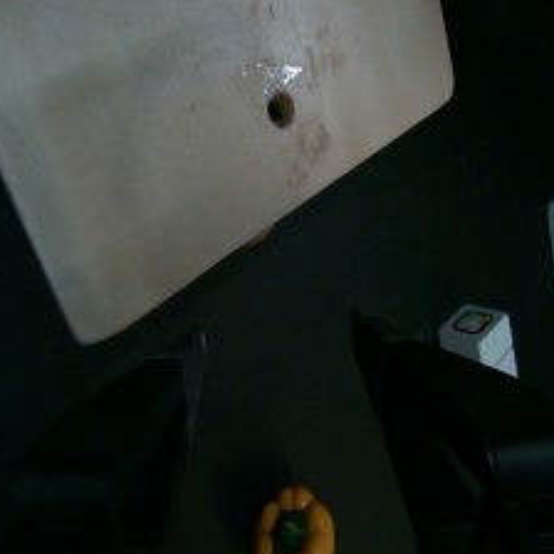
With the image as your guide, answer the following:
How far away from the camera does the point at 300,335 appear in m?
0.273

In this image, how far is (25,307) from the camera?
19.5 centimetres

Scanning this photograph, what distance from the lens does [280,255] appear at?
0.861ft

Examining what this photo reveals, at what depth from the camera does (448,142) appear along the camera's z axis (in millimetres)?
330

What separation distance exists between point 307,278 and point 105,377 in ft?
0.456

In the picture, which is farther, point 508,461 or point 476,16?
point 476,16

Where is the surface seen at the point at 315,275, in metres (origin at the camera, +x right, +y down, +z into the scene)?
(0.027, -0.001, 0.277)

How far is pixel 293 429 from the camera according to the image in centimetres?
27.6

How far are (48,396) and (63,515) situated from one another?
16.1 cm

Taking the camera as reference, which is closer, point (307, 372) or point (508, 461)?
point (508, 461)

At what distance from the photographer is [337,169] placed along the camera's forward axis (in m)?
0.127

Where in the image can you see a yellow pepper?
[293,532]

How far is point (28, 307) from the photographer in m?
0.196

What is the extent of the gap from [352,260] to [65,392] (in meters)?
0.200

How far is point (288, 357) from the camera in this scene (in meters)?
0.269

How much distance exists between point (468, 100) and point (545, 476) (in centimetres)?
32.1

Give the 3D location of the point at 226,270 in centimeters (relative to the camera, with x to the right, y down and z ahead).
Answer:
(-3.2, -0.3, 24.4)
